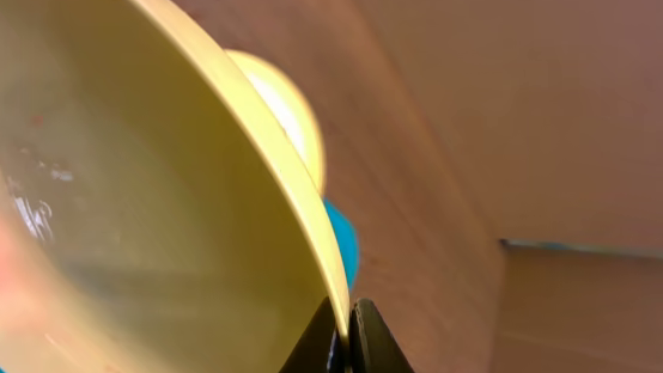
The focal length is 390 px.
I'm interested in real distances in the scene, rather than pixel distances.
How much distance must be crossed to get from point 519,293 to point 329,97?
2.126ft

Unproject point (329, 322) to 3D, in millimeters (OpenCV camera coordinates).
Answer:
(0, 27, 78)

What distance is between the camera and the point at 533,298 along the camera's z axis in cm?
80.1

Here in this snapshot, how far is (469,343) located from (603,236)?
12.95 inches

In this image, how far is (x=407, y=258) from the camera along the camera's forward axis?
1.806 feet

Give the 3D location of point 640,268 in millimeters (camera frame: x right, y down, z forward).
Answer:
(595, 158, 722)

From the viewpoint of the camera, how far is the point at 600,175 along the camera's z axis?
59.4 cm

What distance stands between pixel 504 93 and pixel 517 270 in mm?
467

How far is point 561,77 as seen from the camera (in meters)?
0.480

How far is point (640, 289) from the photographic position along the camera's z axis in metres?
0.709

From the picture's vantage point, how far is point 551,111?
53.1 cm

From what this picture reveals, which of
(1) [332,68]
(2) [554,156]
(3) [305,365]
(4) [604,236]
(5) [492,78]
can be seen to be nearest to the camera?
(3) [305,365]

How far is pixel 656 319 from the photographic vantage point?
2.229 feet

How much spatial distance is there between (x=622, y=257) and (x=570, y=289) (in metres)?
0.118

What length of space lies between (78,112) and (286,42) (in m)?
0.303

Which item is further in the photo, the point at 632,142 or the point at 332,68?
the point at 632,142

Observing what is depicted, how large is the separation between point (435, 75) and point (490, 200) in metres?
0.319

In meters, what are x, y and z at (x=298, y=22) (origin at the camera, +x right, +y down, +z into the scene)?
(-0.034, -0.171, 0.400)

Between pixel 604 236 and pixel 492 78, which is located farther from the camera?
pixel 604 236

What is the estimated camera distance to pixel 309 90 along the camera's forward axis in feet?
1.344

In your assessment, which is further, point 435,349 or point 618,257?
point 618,257

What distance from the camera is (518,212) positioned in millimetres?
750

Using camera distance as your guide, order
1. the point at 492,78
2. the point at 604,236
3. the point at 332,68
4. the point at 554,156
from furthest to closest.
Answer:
the point at 604,236
the point at 554,156
the point at 492,78
the point at 332,68
